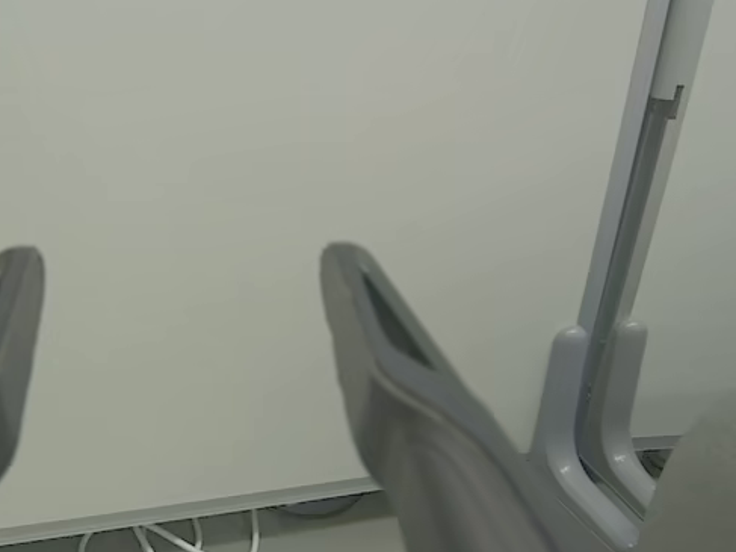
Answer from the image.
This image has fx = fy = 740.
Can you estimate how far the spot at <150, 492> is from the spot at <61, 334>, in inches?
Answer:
roughly 8.1 in
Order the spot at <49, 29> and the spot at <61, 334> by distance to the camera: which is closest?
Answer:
the spot at <49, 29>
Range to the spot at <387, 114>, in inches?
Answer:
roughly 26.8 in
